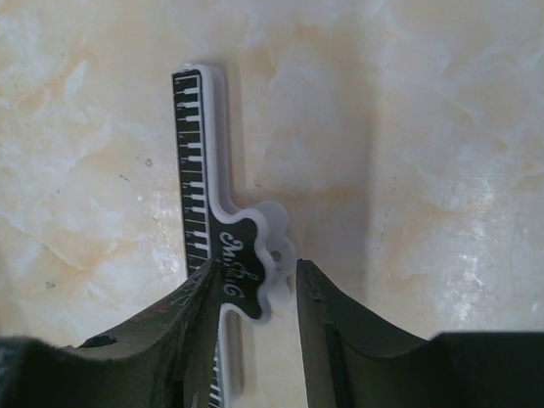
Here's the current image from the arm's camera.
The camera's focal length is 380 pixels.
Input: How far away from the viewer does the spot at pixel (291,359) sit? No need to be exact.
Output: The spot at pixel (291,359) lies at roughly 17 centimetres from the camera.
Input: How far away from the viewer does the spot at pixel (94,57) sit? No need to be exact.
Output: The spot at pixel (94,57) lies at roughly 16 centimetres from the camera.
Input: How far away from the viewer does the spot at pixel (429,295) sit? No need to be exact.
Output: The spot at pixel (429,295) lies at roughly 15 centimetres from the camera.
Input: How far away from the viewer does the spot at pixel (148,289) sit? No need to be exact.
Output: The spot at pixel (148,289) lies at roughly 18 centimetres from the camera.
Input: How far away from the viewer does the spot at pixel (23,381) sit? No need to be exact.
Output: The spot at pixel (23,381) lies at roughly 3 centimetres from the camera.
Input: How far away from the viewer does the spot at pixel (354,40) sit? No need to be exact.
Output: The spot at pixel (354,40) lies at roughly 14 centimetres from the camera.
